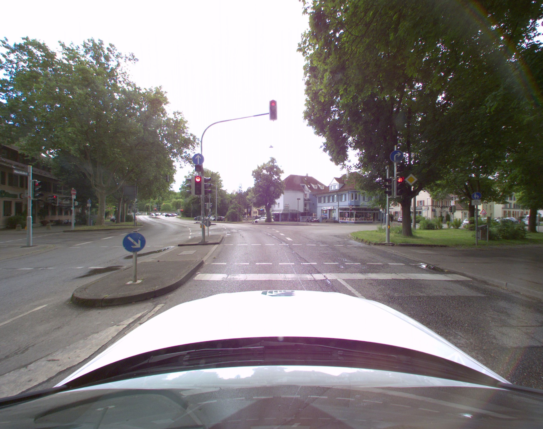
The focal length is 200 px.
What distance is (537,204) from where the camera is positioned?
1702 centimetres

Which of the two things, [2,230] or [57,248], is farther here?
[2,230]

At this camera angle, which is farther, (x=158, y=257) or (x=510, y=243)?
(x=510, y=243)

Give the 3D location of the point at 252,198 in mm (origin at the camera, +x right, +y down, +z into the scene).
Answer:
(-4460, -2950, 39738)

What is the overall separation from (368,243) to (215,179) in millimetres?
66753

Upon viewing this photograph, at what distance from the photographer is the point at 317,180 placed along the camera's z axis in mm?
66605

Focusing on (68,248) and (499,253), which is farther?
(68,248)

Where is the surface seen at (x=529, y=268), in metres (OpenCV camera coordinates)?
(7.31, 1.57, 5.85)

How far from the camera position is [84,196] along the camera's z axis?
89.2 ft

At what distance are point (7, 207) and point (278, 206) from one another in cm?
4825

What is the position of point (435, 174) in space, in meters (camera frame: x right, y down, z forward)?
(9.25, -2.21, 11.72)

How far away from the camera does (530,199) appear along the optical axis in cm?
1759

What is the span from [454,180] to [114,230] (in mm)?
36025

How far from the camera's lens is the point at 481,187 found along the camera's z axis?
22.3 m

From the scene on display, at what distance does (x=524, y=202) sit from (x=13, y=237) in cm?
4183

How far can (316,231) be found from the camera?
2019 cm

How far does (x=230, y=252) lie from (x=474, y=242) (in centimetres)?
1362

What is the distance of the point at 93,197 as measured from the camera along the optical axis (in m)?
28.3

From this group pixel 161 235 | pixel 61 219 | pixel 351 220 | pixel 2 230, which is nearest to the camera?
pixel 161 235

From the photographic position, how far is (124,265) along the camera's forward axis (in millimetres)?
6405

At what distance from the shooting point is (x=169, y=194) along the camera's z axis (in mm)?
52667

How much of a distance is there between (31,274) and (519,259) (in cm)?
1551

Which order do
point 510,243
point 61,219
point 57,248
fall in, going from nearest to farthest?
point 57,248 < point 510,243 < point 61,219
